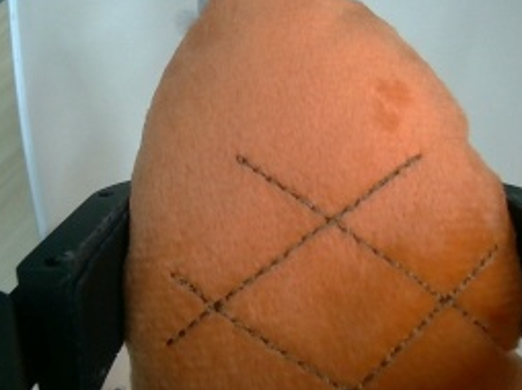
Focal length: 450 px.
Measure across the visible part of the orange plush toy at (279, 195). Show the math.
True size ≈ 6.4 cm
Edges: (132, 195), (504, 195)
Size in the image = 504 − 132 = 372 px
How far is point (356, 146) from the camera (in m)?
0.07
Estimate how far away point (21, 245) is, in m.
0.24
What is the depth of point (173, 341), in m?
0.07
